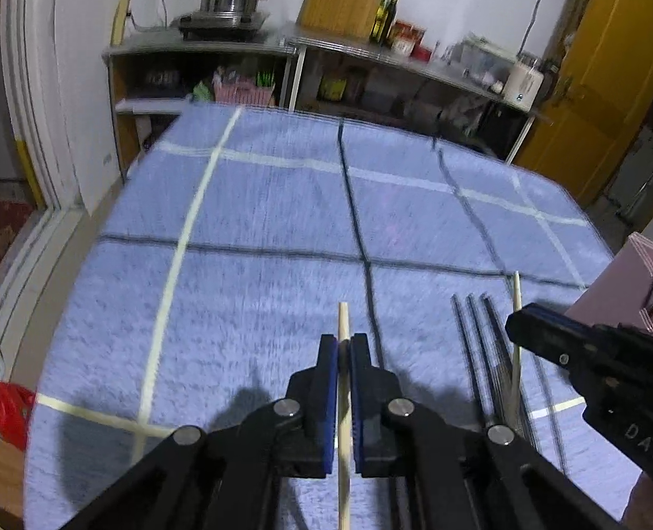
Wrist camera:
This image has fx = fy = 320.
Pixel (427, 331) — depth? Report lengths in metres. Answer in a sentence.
Its depth is about 0.256 m.
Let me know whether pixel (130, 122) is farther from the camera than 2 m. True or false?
False
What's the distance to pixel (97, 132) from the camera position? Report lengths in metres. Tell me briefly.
Depth: 0.927 m.
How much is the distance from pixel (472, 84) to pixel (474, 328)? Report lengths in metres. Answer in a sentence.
The distance is about 1.223 m.
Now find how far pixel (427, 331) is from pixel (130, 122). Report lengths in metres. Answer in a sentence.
It comes to 1.403 m.
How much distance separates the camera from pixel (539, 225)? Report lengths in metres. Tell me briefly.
Maybe 0.423 m.
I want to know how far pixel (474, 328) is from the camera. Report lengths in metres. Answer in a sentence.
It's 0.266 m away.
